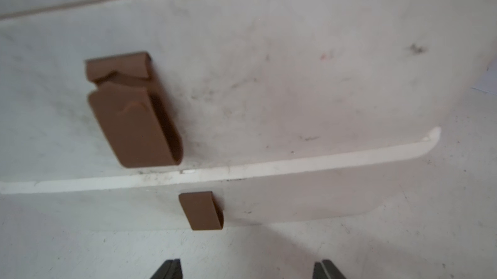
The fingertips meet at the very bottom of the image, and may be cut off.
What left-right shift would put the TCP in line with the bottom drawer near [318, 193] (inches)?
1.5 inches to the right
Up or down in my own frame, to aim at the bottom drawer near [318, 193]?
Up
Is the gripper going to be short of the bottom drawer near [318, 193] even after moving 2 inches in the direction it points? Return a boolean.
False
